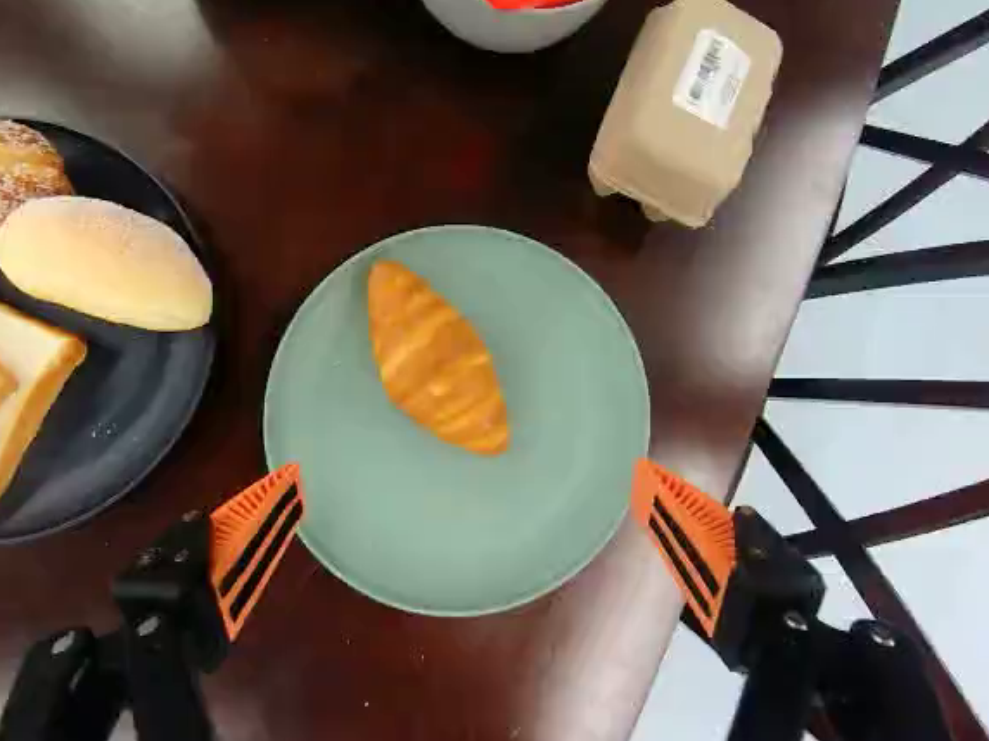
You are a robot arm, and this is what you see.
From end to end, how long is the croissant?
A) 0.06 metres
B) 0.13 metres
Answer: B
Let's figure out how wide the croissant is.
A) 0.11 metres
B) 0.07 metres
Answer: B
